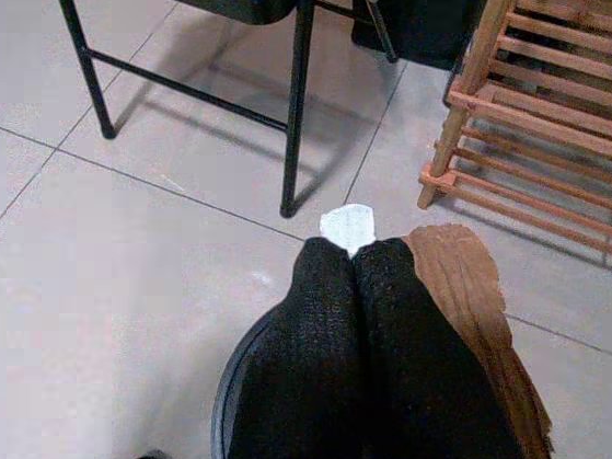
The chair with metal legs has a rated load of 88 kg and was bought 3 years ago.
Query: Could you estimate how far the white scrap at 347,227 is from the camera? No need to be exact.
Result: 12 centimetres.
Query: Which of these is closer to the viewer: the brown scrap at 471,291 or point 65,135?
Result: The brown scrap at 471,291.
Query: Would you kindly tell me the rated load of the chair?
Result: The chair has a rated load of 88 kg.
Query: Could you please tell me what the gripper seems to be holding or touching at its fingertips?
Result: It seems to be holding or touching a small white scrap at its fingertips.
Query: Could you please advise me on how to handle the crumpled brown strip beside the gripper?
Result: Please pinch it gently and lift it slowly, as it looks thin and could tear.
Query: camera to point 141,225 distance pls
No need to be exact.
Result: 78 centimetres.
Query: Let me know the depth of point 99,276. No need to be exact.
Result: 74 centimetres.
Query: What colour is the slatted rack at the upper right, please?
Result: Orange-brown
